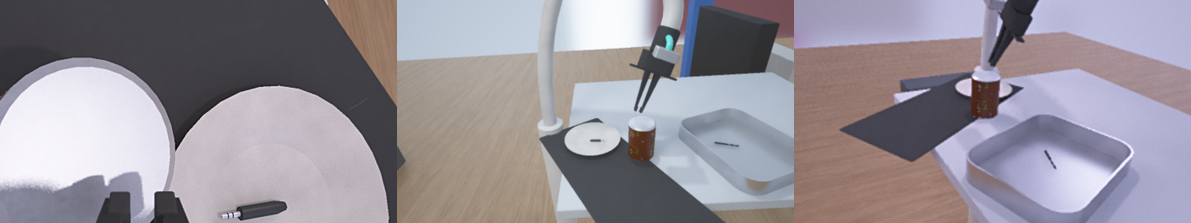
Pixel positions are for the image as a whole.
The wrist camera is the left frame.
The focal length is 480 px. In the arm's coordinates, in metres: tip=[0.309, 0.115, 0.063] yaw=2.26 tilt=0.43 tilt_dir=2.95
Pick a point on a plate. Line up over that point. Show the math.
Plate: pixel (280, 165)
Going straight down, the gripper lands at: (121, 200)
Gap right in the picture ≈ 0.146 m
Gap up in the picture ≈ -0.001 m
Picture right, in the arm's axes = (cos(yaw), sin(yaw)) = (cos(2.26), sin(2.26)) = (-0.636, 0.772)
Picture up, in the arm's axes = (-sin(yaw), cos(yaw)) = (-0.772, -0.636)
Move = gap right · picture right + gap up · picture up = 0.146 · (-0.636, 0.772) + (-0.001) · (-0.772, -0.636) = (-0.092, 0.113) m
Target = tip + move = (0.309, 0.115) + (-0.092, 0.113) = (0.217, 0.228) m
Distance to move = √((-0.092)² + 0.113²) = 0.146 m
Lined up before moving (within 0.02 m)? 0.146 ≥ 0.02, so no
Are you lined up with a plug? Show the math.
Plug: pixel (256, 210)
Going straight down, the gripper lands at: (121, 200)
Gap right in the picture ≈ 0.120 m
Gap up in the picture ≈ -0.028 m
Picture right, in the arm's axes = (cos(yaw), sin(yaw)) = (cos(2.26), sin(2.26)) = (-0.636, 0.772)
Picture up, in the arm's axes = (-sin(yaw), cos(yaw)) = (-0.772, -0.636)
Move = gap right · picture right + gap up · picture up = 0.120 · (-0.636, 0.772) + (-0.028) · (-0.772, -0.636) = (-0.055, 0.110) m
Target = tip + move = (0.309, 0.115) + (-0.055, 0.110) = (0.254, 0.225) m
Distance to move = √((-0.055)² + 0.110²) = 0.123 m
Lined up (within 0.02 m)? 0.123 ≥ 0.02, so no
